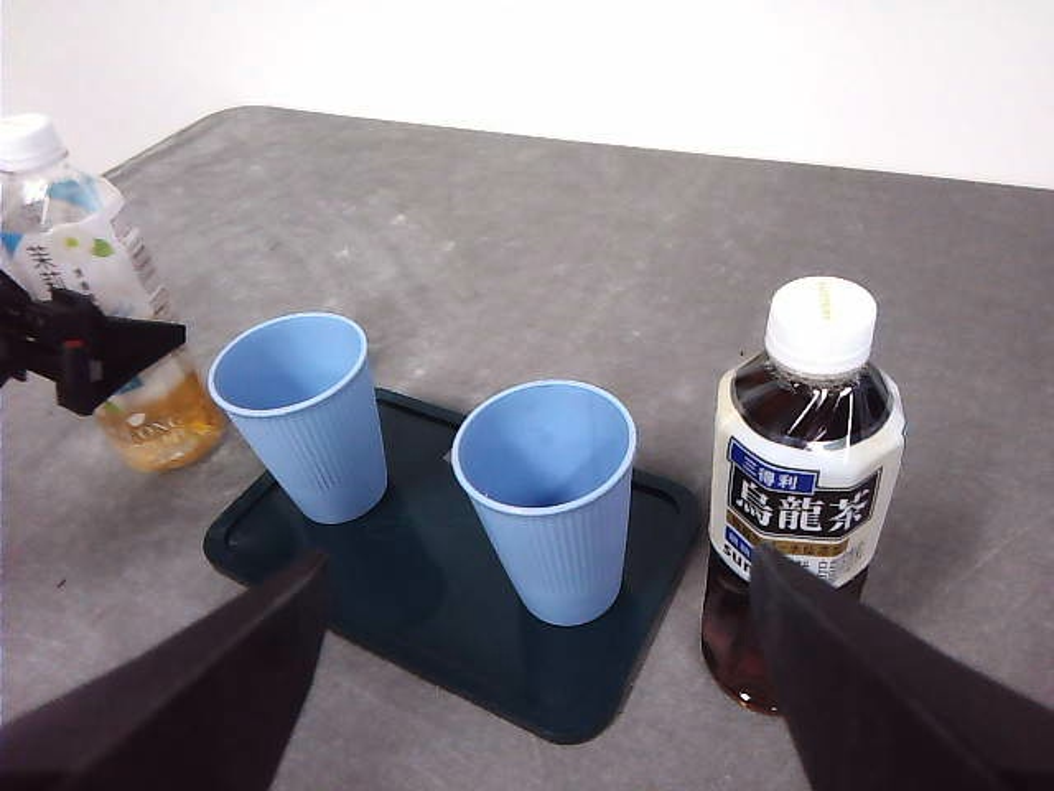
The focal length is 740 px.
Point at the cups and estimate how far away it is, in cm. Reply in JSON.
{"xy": [307, 412], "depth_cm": 37.1}
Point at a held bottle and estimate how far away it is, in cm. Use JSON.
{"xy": [99, 279], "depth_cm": 38.3}
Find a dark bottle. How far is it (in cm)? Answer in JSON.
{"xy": [809, 493], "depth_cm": 24.0}
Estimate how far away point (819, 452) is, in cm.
23.3
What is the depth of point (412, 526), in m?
0.436
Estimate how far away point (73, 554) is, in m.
0.454
